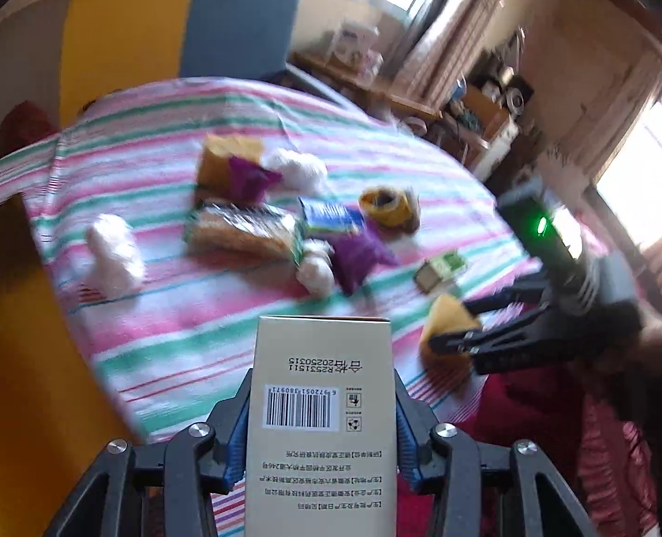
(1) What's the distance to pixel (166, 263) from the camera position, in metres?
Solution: 0.211 metres
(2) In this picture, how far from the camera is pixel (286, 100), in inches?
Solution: 17.6 inches
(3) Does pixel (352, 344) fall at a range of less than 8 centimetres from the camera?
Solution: no
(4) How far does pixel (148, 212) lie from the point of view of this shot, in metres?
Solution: 0.237 metres
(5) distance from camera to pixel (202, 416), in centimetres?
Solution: 15.0 centimetres
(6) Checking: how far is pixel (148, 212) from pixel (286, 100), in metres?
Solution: 0.340 metres
